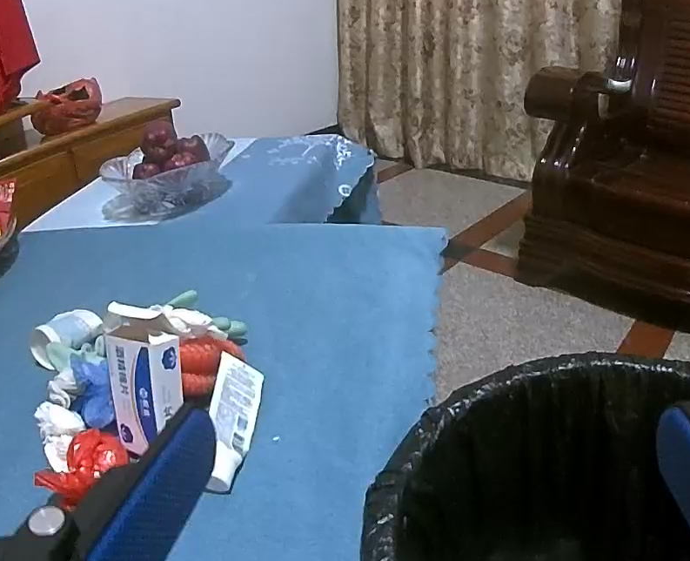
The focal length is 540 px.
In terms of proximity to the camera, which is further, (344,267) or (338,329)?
(344,267)

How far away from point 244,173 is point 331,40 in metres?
1.89

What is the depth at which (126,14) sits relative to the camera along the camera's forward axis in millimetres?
1796

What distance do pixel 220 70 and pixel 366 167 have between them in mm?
1326

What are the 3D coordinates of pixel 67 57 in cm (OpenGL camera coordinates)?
(-107.0, 79.8, -167.6)

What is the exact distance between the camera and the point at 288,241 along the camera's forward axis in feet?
2.42

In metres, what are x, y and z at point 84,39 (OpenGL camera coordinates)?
(-1.023, 0.876, -1.706)

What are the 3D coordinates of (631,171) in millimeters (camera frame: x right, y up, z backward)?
(794, 308, -1322)

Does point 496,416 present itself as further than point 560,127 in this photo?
No

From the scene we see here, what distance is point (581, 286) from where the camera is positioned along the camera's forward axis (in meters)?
1.49

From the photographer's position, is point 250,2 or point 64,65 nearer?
point 64,65

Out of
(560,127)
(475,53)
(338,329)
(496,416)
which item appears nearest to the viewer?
(496,416)

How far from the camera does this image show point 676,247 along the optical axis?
1152 millimetres

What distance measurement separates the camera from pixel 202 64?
7.015 feet

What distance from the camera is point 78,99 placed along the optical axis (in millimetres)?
1546

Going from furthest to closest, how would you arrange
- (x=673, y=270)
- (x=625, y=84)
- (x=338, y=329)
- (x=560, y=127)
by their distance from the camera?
(x=625, y=84), (x=560, y=127), (x=673, y=270), (x=338, y=329)

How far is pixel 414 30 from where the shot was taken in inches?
91.33

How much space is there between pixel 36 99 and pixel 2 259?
0.86 metres

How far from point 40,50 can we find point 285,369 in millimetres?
1754

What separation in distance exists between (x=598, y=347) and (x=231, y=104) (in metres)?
1.87

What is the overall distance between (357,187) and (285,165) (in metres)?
0.20

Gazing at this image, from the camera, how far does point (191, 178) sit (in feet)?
3.00

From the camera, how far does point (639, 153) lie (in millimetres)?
1489
